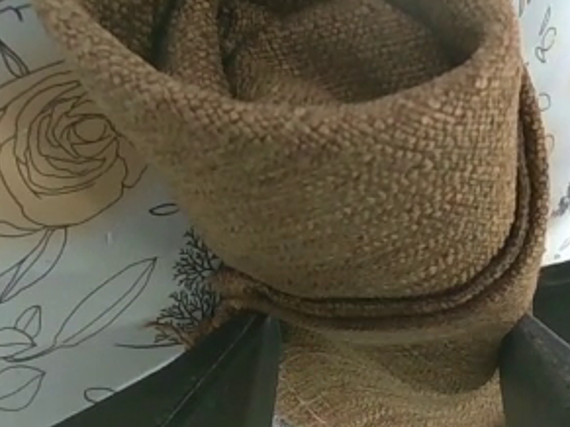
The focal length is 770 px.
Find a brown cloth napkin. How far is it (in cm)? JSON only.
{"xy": [265, 8], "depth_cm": 10.8}
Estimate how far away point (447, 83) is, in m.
0.090
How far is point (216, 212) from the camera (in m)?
0.099
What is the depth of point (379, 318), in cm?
12.2
